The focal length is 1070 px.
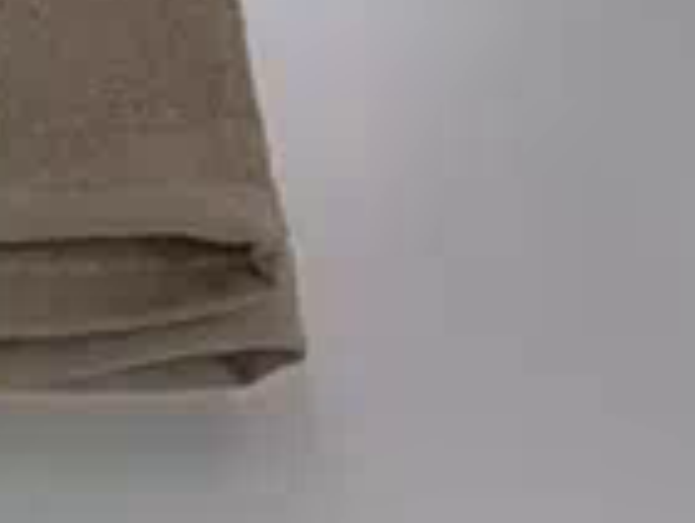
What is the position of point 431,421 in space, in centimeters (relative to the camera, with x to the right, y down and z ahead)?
(2.5, 4.9, 32.2)

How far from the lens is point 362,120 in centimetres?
35.6

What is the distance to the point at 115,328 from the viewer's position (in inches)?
9.77

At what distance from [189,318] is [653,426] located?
19.0cm

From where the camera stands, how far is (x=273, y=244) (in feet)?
0.839

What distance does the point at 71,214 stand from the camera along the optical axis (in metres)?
0.241

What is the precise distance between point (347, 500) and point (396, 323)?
61 mm

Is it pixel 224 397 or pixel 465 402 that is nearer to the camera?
pixel 224 397

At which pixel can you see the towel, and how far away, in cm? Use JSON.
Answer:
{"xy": [46, 7], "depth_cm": 28.3}

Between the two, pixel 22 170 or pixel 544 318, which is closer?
pixel 22 170

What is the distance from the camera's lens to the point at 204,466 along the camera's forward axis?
0.277m

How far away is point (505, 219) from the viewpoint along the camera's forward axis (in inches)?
14.70

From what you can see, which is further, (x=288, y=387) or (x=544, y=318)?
(x=544, y=318)

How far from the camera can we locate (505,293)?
35.9 centimetres

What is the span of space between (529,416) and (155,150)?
0.491 feet

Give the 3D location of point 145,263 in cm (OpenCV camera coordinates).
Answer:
(-4.8, 0.1, 25.5)

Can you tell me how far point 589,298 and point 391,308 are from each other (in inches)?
3.38

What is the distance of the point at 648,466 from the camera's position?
14.24 inches
